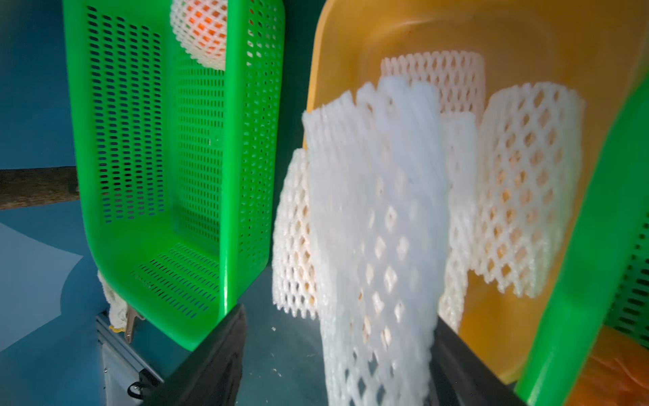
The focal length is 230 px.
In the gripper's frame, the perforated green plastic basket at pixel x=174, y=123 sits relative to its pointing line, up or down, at twenty-three millimetres up.
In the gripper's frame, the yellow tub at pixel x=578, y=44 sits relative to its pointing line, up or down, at one hundred millimetres up.
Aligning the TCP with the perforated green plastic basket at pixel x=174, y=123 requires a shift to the left.
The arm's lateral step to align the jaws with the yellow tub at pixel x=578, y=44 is one hundred forty-four millimetres right.
